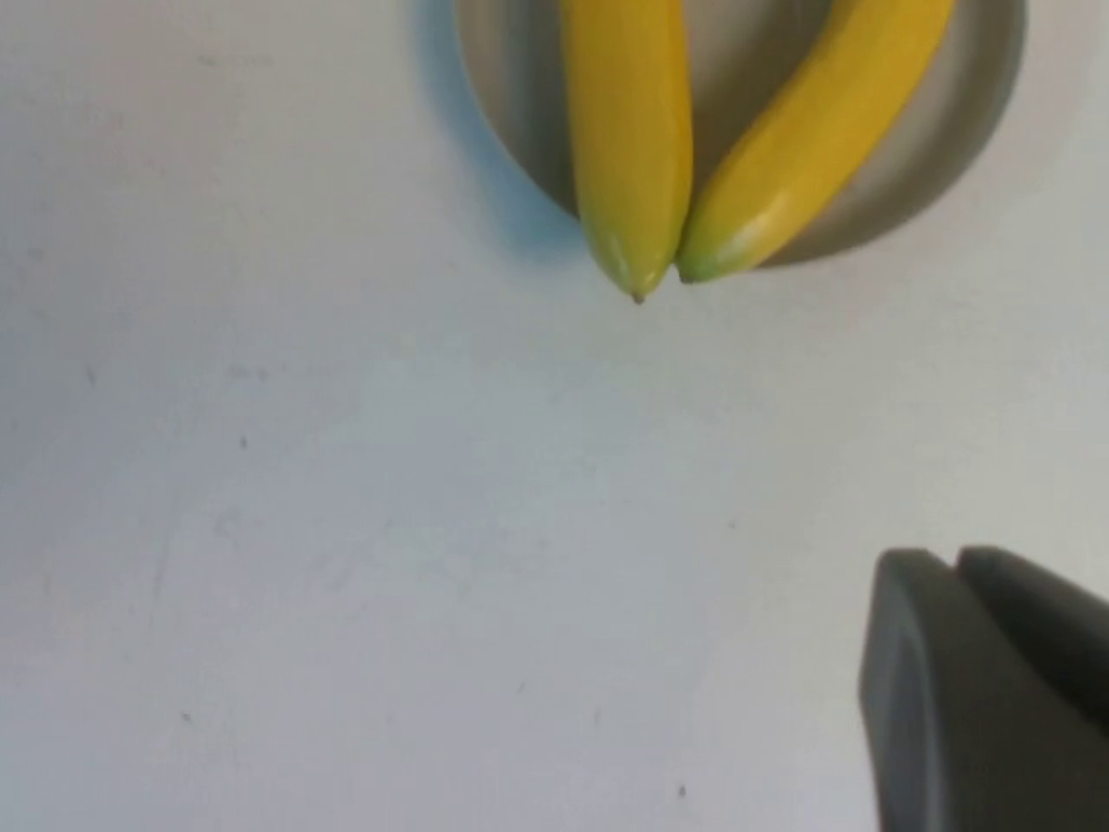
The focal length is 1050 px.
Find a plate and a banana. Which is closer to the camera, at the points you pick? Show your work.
Plate: at (749, 44), depth ≈ 36.5 cm
Banana: at (629, 103), depth ≈ 31.0 cm
Depths: 31.0 < 36.5
Closer: banana
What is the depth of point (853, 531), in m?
0.361
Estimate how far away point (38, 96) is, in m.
0.370
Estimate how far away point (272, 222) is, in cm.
36.9
